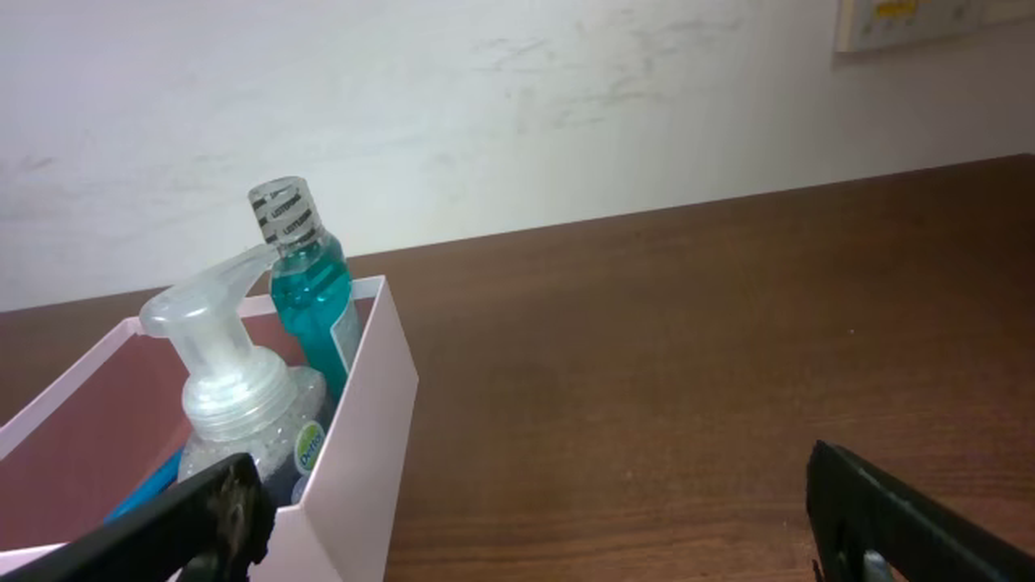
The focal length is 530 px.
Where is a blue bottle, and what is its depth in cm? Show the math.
Position in the image: (311, 282)
Edge pixels: (273, 301), (350, 275)
Size in pixels = √((350 - 273)² + (301 - 275)²) = 81 px
Real size ≈ 4.6 cm
Depth = focal length · real size / size in pixels = 530 · 4.6 / 81 = 30.1 cm
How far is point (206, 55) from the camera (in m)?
0.54
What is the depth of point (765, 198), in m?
0.59
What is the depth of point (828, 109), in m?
0.56
